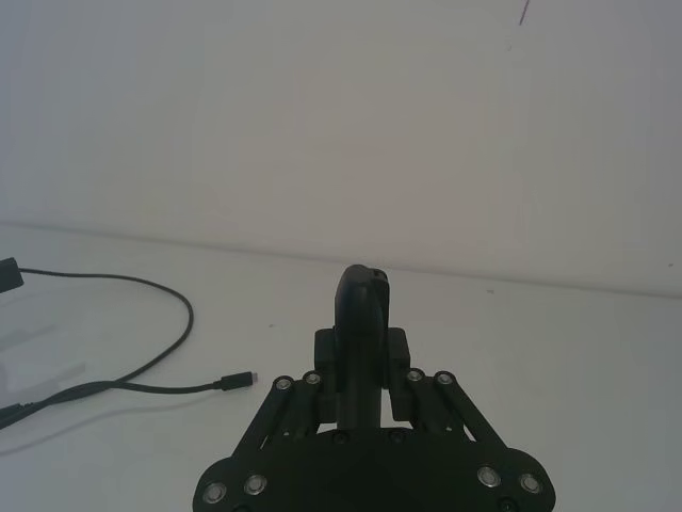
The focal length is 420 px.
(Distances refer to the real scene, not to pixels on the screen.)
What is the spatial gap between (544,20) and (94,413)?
569mm

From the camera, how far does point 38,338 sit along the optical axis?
0.42m

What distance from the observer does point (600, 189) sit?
0.51 meters

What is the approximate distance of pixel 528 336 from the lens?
1.433 ft

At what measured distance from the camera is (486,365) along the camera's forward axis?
0.40m

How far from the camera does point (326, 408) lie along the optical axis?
0.479 ft

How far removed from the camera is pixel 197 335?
0.42m

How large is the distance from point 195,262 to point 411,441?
51.9cm

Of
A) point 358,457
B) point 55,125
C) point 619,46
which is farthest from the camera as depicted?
point 55,125

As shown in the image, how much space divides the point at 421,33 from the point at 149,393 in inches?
18.38

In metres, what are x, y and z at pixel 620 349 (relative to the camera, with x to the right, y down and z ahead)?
(0.284, 0.095, 0.424)

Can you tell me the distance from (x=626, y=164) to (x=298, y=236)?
434 millimetres

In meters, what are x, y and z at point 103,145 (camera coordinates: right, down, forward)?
(-0.356, -0.164, 0.618)

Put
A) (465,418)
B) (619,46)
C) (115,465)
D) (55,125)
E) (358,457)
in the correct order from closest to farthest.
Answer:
1. (358,457)
2. (465,418)
3. (115,465)
4. (619,46)
5. (55,125)

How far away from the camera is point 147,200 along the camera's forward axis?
2.142 ft

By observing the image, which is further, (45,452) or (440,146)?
(440,146)

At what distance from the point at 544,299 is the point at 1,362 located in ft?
1.89

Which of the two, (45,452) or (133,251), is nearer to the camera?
(45,452)

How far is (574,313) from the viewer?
0.48 meters

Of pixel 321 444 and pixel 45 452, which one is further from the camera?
pixel 45 452

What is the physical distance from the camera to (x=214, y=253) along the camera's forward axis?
0.60 meters

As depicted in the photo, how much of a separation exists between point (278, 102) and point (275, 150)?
65 mm

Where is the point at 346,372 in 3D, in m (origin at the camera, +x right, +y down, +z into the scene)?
(0.001, 0.042, 0.151)
